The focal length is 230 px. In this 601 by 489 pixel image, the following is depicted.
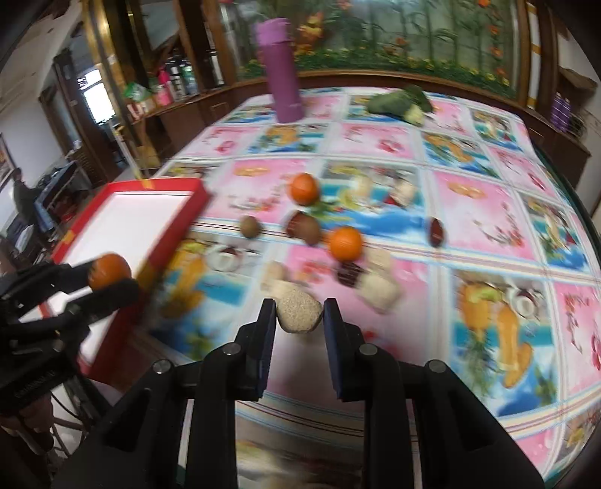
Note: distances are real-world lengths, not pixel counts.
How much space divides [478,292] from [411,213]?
0.105 meters

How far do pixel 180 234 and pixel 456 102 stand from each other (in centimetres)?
61.4

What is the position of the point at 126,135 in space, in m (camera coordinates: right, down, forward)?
(-1.658, -1.088, 1.589)

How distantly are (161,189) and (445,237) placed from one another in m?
0.373

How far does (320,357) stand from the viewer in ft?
0.474

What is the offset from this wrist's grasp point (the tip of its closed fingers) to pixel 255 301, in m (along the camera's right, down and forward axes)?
(-0.035, 0.006, 0.052)

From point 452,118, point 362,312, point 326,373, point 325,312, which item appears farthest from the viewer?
point 452,118

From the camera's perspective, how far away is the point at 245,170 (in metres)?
0.320

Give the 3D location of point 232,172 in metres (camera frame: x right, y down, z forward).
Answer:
(-0.097, -0.112, 0.323)

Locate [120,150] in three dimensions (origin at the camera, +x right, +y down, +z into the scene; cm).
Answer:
(-295.9, -163.0, 276.9)

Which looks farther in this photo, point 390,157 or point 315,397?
point 390,157

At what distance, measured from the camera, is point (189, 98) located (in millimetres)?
1230

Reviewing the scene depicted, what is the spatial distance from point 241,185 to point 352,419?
11.23 inches

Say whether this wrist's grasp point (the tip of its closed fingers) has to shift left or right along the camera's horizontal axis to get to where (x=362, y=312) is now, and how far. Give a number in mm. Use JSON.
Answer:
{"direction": "right", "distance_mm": 47}

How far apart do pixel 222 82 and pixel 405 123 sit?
1454 millimetres

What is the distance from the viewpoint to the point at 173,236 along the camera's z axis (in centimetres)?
22.9

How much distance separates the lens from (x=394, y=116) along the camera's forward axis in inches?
15.43

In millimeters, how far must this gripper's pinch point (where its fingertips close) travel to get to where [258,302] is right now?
61

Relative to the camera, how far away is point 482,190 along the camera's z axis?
221mm

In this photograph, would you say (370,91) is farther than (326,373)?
Yes

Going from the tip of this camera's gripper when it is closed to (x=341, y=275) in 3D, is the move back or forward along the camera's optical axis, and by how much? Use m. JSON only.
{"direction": "forward", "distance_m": 0.042}

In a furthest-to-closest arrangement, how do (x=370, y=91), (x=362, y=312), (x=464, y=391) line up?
(x=370, y=91)
(x=362, y=312)
(x=464, y=391)

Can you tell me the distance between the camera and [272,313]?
0.108 metres

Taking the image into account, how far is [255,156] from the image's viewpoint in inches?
13.53

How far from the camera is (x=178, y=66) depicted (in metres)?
1.172

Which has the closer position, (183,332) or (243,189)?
(183,332)

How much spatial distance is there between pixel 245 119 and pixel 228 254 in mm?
410
